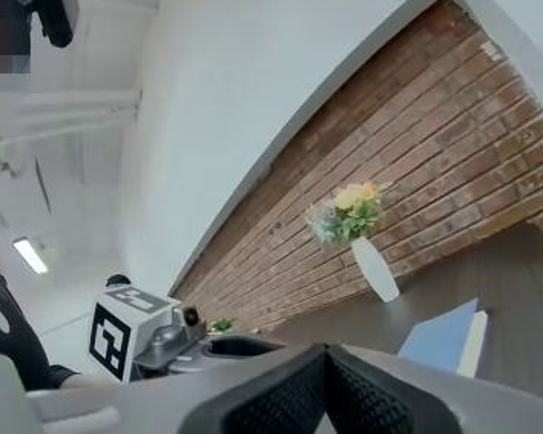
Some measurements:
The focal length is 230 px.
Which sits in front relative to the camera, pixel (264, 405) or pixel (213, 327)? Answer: Pixel (264, 405).
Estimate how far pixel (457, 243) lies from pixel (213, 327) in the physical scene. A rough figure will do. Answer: About 153 centimeters.
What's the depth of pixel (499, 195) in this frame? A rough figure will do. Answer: About 44 centimeters.
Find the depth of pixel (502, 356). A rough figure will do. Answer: About 16 centimeters.
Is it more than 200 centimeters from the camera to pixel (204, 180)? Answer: No.
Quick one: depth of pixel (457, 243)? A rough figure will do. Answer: About 55 centimeters.
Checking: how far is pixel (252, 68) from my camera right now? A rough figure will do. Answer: About 82 centimeters.
